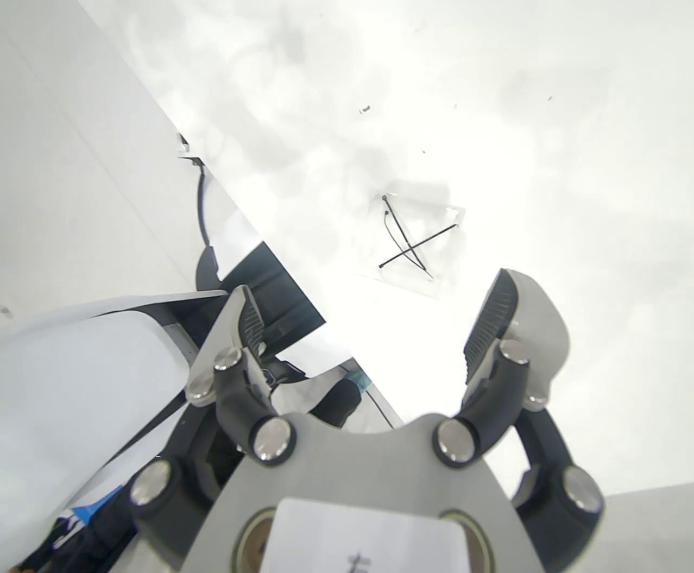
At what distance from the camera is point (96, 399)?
314 millimetres

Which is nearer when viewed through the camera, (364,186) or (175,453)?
(175,453)

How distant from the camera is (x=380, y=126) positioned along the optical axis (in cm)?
24.3

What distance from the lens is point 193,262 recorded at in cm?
141.6

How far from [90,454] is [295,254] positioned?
0.311 m

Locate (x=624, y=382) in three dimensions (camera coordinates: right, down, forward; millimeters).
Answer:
(284, 98, 230)

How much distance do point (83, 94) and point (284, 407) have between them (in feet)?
6.720

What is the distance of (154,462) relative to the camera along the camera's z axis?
7.1 cm

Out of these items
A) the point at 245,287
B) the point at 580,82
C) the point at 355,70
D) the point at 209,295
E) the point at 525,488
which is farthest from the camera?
the point at 209,295

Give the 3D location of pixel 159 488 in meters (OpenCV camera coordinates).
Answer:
(-0.044, 0.048, 0.066)

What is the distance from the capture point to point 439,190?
0.790 ft

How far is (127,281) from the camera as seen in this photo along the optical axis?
1.672 metres

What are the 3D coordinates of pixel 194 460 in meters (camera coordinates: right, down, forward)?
(-0.041, 0.047, 0.075)

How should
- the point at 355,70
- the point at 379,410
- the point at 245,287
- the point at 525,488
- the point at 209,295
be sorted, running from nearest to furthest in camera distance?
the point at 525,488 → the point at 245,287 → the point at 355,70 → the point at 209,295 → the point at 379,410

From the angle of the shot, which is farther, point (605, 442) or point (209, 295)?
point (209, 295)

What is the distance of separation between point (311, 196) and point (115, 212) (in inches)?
71.54

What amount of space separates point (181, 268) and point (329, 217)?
58.56 inches

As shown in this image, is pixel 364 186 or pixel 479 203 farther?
pixel 364 186

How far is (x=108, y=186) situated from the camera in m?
1.480

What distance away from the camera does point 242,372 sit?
0.082 metres

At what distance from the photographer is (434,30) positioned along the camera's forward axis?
0.654ft

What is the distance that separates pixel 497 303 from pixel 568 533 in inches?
2.41

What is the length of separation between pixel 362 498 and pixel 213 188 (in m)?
1.423
